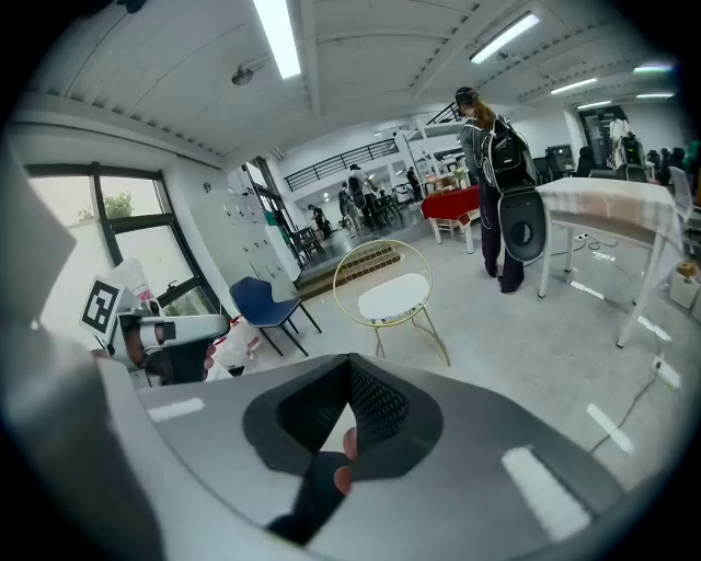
### Give the depth of the spot at (376,238) relative to the camera.
Options: 1.5 meters | 3.2 meters
3.2 meters

### what is distance of the spot at (473,276) to the camera
Options: 14.2 meters | 3.1 meters | 1.4 meters | 6.6 meters
1.4 meters

### In this picture, how far from the camera is the spot at (435,270)?
Options: 0.7 meters | 1.2 meters | 1.8 meters | 2.9 meters
1.8 meters

### Where along the depth axis is the spot at (287,228), counting from the camera?
Options: 5.3 meters | 3.6 meters
3.6 meters

### what depth is the spot at (472,263) at
Options: 2.4 meters | 5.1 meters | 1.6 meters | 3.5 meters
1.6 meters

### Who is nearer to the camera, the spot at (333,253) or the spot at (257,327)?
Options: the spot at (257,327) | the spot at (333,253)
the spot at (257,327)

### The spot at (472,263) and the spot at (287,228): distance?
Options: 1.9 meters | 1.0 meters | 3.6 meters
3.6 meters

